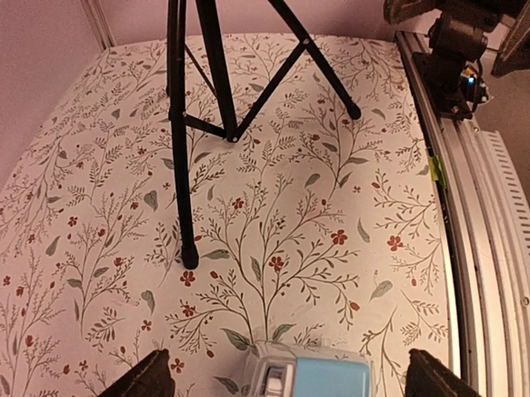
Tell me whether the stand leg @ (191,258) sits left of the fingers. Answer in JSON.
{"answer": true}
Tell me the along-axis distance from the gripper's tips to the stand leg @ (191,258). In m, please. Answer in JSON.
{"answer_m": 0.196}
